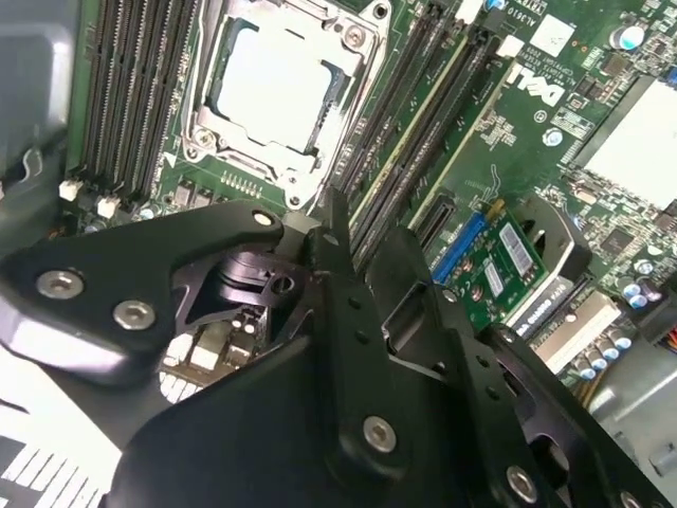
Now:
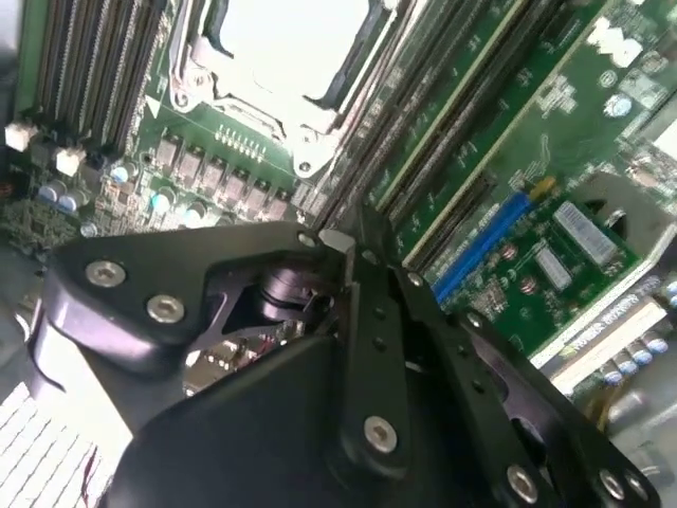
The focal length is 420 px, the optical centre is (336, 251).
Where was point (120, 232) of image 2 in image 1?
hidden
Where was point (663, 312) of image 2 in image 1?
[618, 312]
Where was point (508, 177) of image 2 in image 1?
[468, 201]
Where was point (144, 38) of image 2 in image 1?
[161, 109]
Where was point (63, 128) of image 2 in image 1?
[102, 181]
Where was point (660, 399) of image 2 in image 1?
[632, 393]
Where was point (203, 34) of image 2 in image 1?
[205, 104]
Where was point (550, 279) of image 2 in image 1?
[491, 289]
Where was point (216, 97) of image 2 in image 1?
[218, 150]
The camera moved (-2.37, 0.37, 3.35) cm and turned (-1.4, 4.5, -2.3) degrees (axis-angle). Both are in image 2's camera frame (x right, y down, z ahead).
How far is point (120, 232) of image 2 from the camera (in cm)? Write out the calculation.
Same point in image 1: hidden, so can't triangulate
Depth ~ 20.4 cm
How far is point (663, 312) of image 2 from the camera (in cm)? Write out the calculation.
Same point in image 1: (618, 312)
Lens distortion: small
Without the rotation = (618, 312) rotated by (1.4, -4.5, 2.3) degrees = (569, 309)
Parallax in x = 569 - 663 = -94 px
Pixels from centre = 569 - 336 = 233 px
Depth = (focal length * move right - pixels from centre * move ahead) / parallax = (420 * (-2.37) - 233 * 3.35) / (-94) = (-995.4 - 780.55) / (-94) = -1775.95 / (-94) = 18.9 cm
